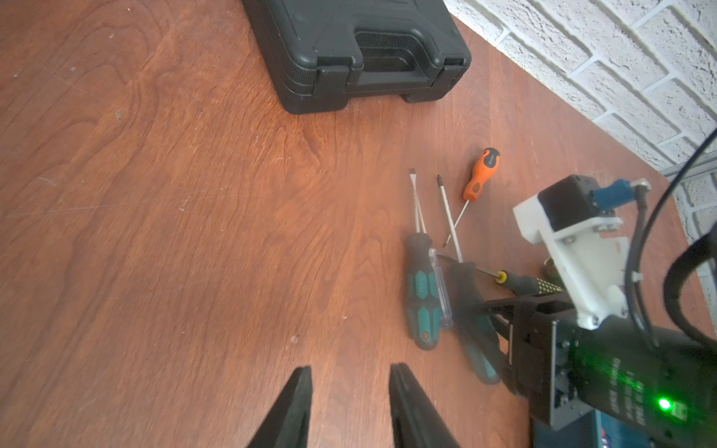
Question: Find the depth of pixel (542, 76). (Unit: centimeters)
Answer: 52.0 centimeters.

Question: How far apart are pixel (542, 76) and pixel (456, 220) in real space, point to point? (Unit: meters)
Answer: 0.451 meters.

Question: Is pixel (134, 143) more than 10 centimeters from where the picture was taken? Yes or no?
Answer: Yes.

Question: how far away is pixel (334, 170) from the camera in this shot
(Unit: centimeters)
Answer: 25.7 centimeters.

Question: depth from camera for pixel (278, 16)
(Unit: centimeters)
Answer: 21.1 centimeters.

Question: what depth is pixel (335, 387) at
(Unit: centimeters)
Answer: 20.2 centimeters.

